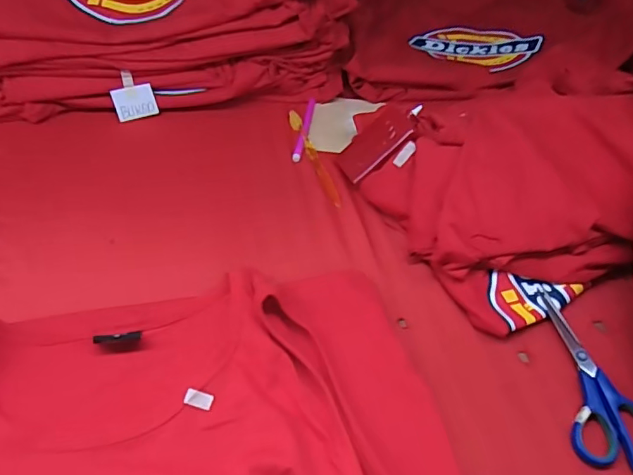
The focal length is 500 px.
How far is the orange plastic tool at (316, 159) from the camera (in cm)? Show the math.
Opposite edges: (289, 110), (339, 207)
Physical span across the view ≈ 14.3 cm
Span in the image = √((339 − 289)² + (207 − 110)²) = 109 px
Distance from the camera = focal length × physical span / span in the image = 500 × 14.3 / 109 = 65.6 cm
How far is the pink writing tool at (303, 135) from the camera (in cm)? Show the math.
Opposite edges: (314, 100), (294, 162)
Physical span across the view ≈ 9.2 cm
Span in the image = √((314 − 294)² + (162 − 100)²) = 65 px
Distance from the camera = focal length × physical span / span in the image = 500 × 9.2 / 65 = 70.8 cm
